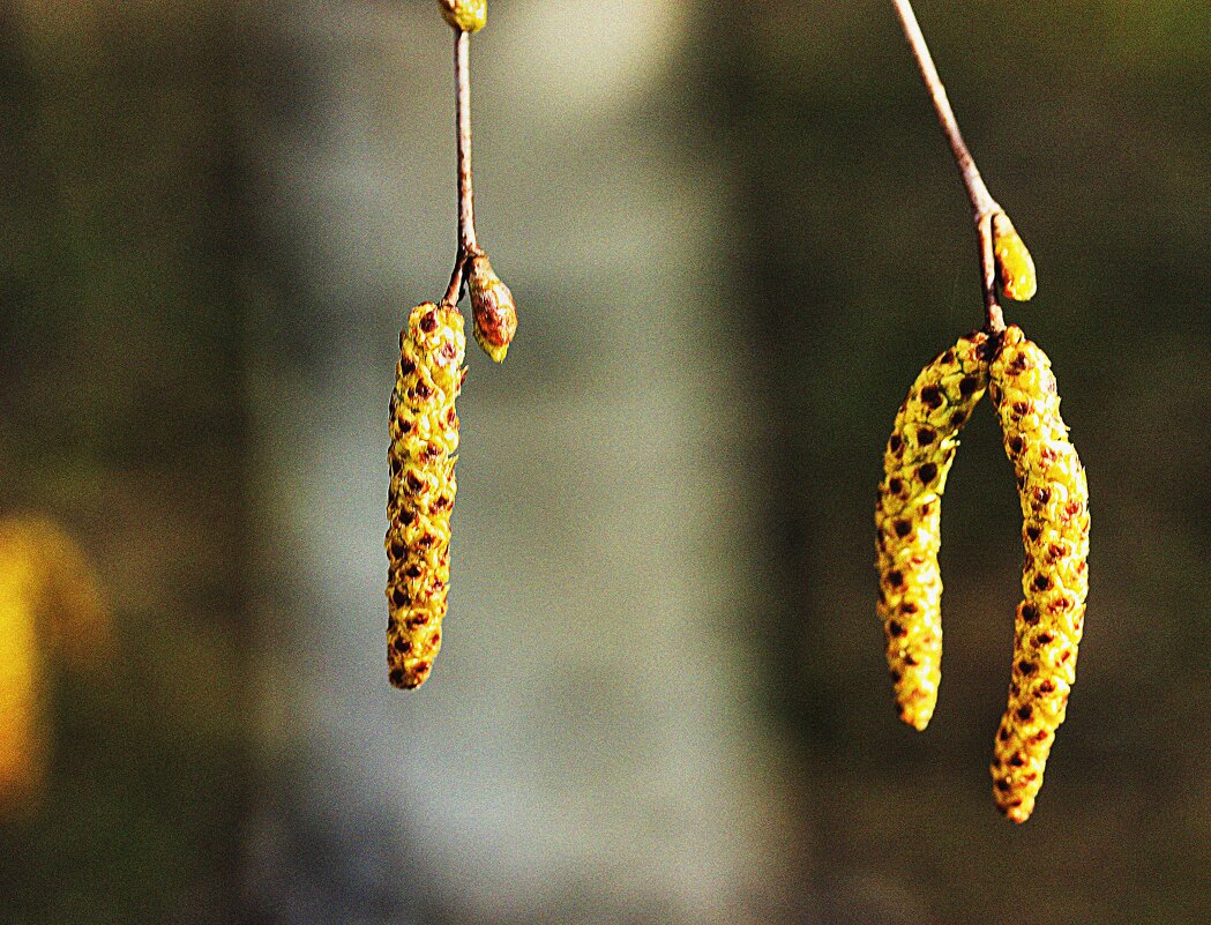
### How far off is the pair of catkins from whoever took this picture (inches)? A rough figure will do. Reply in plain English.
It's about 5in away.

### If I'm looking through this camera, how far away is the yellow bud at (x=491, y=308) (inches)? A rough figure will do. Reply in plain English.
Roughly 5in from the viewpoint.

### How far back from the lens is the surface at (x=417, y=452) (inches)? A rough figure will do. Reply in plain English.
5in.

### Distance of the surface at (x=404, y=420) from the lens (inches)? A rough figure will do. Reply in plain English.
Approximately 5in.

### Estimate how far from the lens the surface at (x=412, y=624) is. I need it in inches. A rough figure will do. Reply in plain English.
It's roughly 5in from the lens.

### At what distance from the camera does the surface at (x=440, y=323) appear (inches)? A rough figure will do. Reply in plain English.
Estimated at 5in.

